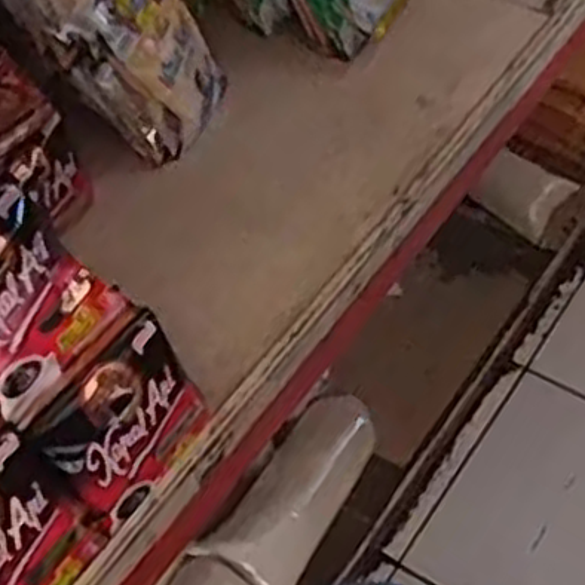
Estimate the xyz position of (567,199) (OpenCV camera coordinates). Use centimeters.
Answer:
(33.9, -11.4, 118.9)

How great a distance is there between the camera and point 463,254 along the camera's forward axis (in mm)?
1168

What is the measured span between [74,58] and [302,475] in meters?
0.466

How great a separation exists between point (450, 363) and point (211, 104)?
1.714 feet

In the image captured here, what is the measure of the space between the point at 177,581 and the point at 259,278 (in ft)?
1.264

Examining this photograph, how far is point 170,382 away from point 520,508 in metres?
0.651

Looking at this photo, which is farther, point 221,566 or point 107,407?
point 221,566

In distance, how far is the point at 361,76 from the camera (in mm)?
724

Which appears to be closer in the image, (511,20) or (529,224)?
(511,20)

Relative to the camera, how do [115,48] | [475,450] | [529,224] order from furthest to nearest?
[529,224] → [475,450] → [115,48]

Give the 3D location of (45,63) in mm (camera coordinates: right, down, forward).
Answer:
(-159, -147, 639)

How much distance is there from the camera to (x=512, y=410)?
3.608 ft

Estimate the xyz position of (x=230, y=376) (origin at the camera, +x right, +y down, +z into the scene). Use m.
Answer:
(-0.035, 0.048, 0.557)

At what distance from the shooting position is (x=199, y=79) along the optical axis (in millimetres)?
675

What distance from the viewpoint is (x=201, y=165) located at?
0.686 meters

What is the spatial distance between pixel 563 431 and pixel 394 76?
0.532m

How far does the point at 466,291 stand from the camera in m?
1.157

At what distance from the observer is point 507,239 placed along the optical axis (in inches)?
46.55

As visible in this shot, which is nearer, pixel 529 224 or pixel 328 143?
pixel 328 143

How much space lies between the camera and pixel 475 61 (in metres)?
0.737

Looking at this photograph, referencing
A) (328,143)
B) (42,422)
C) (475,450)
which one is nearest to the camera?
(42,422)

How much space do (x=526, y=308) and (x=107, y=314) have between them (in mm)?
772

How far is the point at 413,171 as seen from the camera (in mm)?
656
